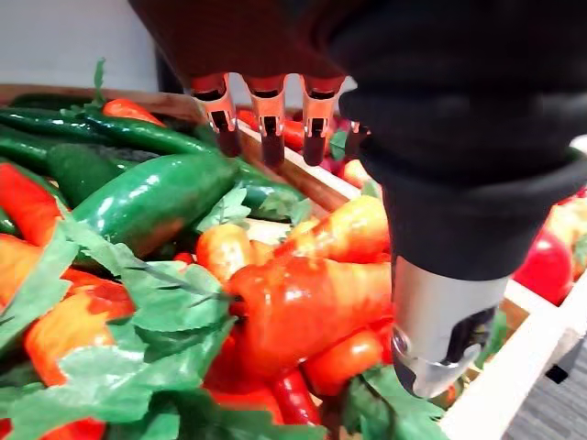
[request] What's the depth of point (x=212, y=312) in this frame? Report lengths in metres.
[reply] 0.092 metres from the camera.
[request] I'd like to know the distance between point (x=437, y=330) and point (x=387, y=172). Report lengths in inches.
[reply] I get 1.8 inches.
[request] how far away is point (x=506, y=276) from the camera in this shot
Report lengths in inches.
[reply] Looks like 2.6 inches.
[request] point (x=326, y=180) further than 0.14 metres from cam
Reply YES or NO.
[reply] YES
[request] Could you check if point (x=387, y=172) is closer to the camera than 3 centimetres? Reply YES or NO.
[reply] NO
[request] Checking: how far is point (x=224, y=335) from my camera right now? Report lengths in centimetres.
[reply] 8.7 centimetres, roughly.
